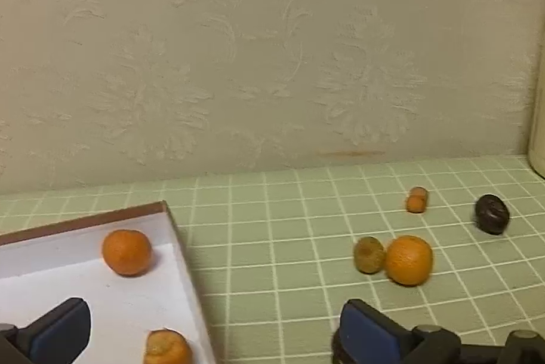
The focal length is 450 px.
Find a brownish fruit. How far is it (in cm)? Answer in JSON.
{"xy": [369, 250], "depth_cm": 33.6}
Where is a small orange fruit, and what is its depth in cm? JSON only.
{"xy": [408, 263], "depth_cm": 31.1}
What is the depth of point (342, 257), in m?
0.368
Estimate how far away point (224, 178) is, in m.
0.515
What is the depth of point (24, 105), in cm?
51.6
